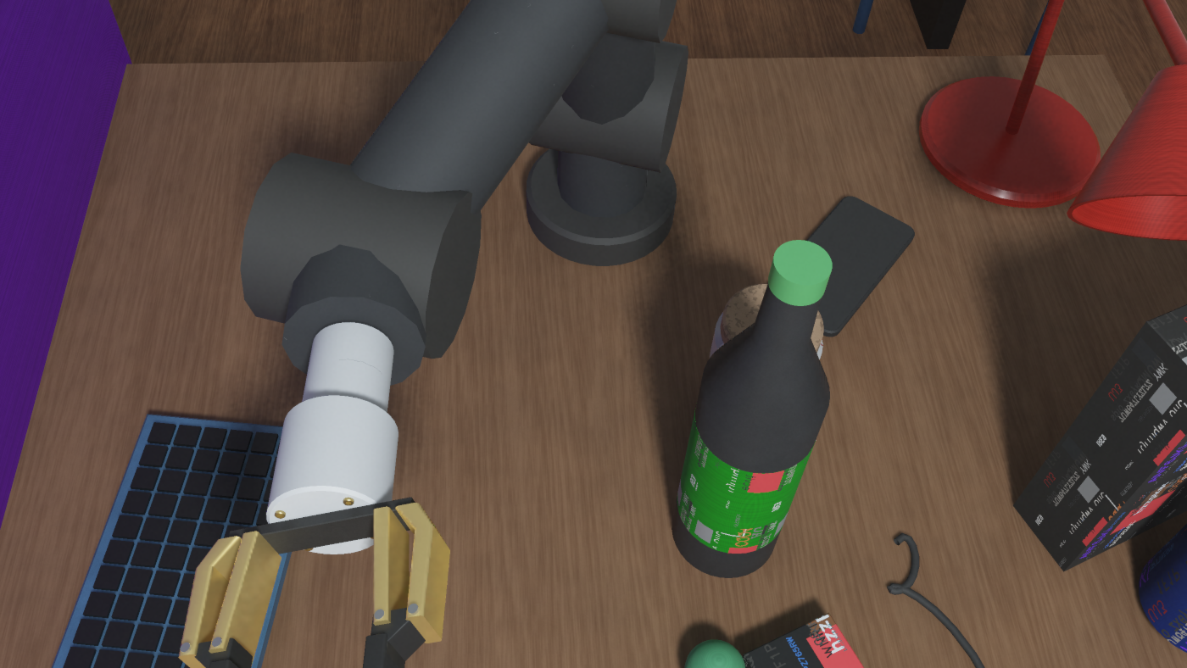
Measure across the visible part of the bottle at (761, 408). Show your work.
True span ≈ 7.2 cm
Edge pixels: (700, 385), (818, 430)
Span in the image = √((818 - 700)² + (430 - 385)²) = 126 px
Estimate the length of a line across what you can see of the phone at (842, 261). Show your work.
True span ≈ 7.1 cm
Edge pixels: (810, 235), (874, 286)
Span in the image = √((874 - 810)² + (286 - 235)²) = 82 px
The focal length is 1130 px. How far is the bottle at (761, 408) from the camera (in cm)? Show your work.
Depth = focal length × true span / span in the image = 1130 × 7.2 / 126 = 64.6 cm
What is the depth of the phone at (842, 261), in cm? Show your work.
Depth = focal length × true span / span in the image = 1130 × 7.1 / 82 = 97.8 cm
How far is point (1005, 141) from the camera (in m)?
1.04
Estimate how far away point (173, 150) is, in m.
1.02
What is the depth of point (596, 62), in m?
0.75
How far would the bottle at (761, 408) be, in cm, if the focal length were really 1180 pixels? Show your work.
Depth = focal length × true span / span in the image = 1180 × 7.2 / 126 = 67.4 cm
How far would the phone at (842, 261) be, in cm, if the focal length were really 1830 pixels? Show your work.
Depth = focal length × true span / span in the image = 1830 × 7.1 / 82 = 158.5 cm
